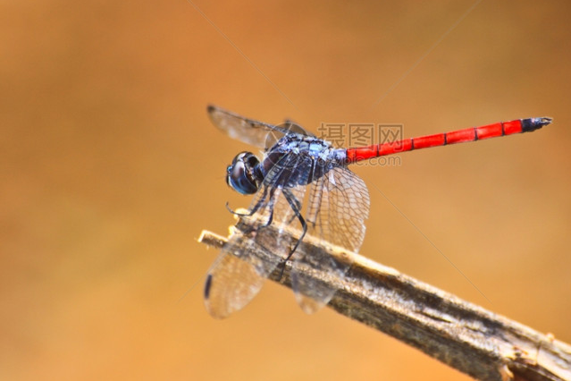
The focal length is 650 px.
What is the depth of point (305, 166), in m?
0.076
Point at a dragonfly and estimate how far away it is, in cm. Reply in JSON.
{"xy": [303, 205], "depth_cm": 7.3}
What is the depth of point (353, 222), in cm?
7.1
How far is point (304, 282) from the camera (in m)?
0.062
